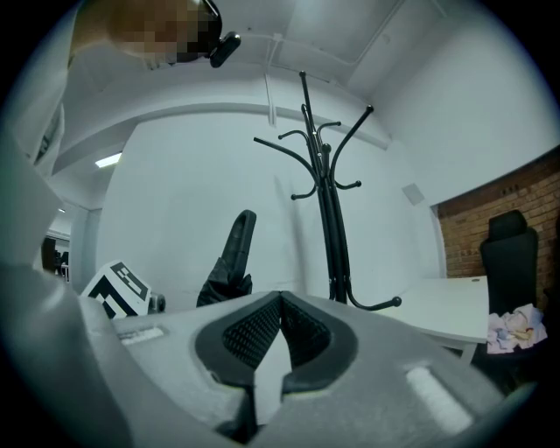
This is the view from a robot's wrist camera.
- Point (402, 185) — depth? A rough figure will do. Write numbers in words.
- one hundred eight centimetres
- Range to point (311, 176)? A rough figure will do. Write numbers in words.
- seventy-five centimetres
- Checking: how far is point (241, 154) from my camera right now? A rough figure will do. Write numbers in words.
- sixty-eight centimetres
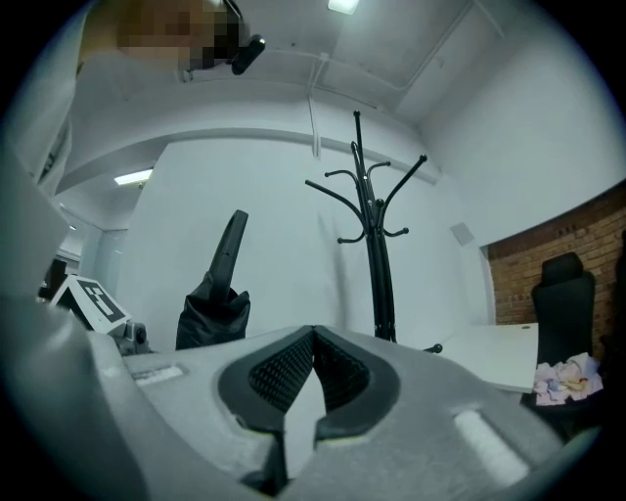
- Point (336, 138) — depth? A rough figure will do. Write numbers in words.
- ninety-four centimetres
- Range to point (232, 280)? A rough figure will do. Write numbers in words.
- fifty-six centimetres
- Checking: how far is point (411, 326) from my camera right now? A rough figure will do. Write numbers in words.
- seventy centimetres
